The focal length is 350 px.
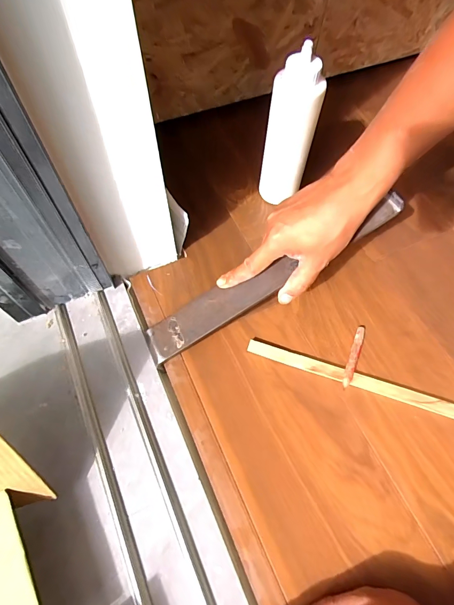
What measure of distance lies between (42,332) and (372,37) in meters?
0.757

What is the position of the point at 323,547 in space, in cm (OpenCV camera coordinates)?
(9.6, 24.4, 34.5)

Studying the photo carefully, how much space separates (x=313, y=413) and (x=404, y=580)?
0.169m

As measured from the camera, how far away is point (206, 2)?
18.96 inches

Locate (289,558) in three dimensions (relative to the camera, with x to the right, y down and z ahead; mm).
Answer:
(61, 251, 340)

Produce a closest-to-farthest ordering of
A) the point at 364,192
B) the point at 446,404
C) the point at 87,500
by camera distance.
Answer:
the point at 364,192, the point at 87,500, the point at 446,404

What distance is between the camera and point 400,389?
0.409 m

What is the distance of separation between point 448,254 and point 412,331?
5.90 inches

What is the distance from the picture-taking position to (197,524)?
0.351 m

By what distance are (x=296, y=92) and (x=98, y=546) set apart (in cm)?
55.1

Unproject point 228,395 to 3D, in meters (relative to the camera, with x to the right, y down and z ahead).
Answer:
(0.002, 0.110, 0.410)

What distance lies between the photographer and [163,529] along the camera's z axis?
1.141ft

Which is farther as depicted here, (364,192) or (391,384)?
(391,384)

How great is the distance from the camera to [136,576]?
32.9 cm

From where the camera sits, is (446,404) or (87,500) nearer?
(87,500)

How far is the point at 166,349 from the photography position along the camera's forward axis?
41.4 cm

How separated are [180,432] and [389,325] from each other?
11.71 inches

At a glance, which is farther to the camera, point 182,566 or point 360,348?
point 360,348

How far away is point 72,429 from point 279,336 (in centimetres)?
26.6

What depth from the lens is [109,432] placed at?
1.269 ft

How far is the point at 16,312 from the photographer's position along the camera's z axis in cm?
42.2

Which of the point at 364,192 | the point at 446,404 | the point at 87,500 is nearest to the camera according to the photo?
the point at 364,192

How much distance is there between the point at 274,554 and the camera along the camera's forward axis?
1.122 ft
